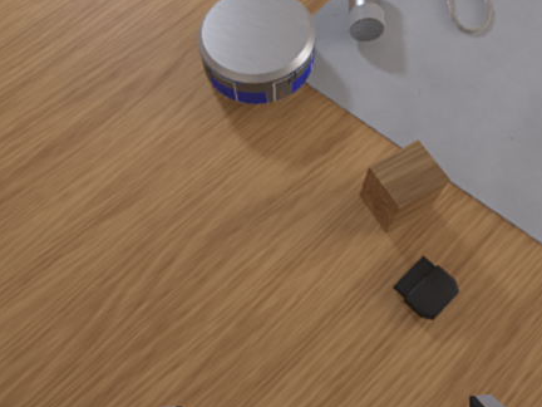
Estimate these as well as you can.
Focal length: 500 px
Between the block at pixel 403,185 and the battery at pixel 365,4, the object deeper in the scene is the battery.
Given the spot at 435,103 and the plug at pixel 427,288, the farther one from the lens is the spot at 435,103.
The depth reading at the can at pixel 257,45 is 13.8 inches.
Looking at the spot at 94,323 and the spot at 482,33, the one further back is the spot at 482,33.
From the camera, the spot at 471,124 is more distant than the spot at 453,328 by 2.0 inches.
